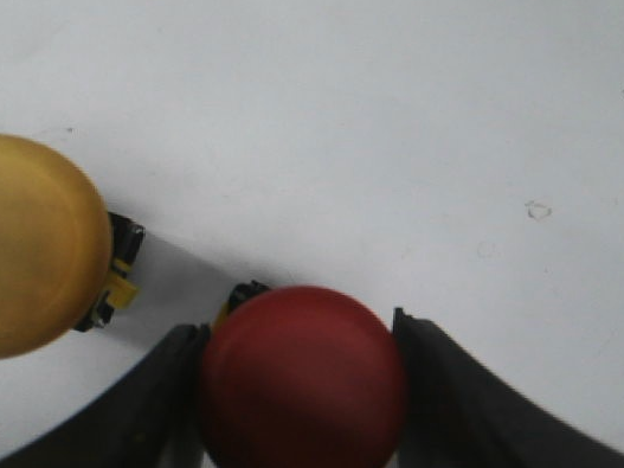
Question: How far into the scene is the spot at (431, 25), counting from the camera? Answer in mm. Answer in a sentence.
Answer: The camera is separated from the spot at (431, 25) by 199 mm.

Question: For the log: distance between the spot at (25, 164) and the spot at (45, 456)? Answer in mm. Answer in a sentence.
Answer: The actual distance between the spot at (25, 164) and the spot at (45, 456) is close to 50 mm.

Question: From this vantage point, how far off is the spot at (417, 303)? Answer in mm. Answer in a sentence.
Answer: The scene depth at the spot at (417, 303) is 190 mm.

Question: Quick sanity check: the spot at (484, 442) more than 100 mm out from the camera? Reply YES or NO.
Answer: NO

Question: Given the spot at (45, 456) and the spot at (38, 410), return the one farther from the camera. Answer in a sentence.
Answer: Between the spot at (45, 456) and the spot at (38, 410), the one lying at greater depth is the spot at (38, 410).

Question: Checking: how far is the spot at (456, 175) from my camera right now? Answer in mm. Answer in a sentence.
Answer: The spot at (456, 175) is at a depth of 197 mm.

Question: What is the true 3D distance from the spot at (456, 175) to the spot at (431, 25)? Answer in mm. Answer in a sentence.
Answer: Taking depth into account, the spot at (456, 175) and the spot at (431, 25) are 52 mm apart.

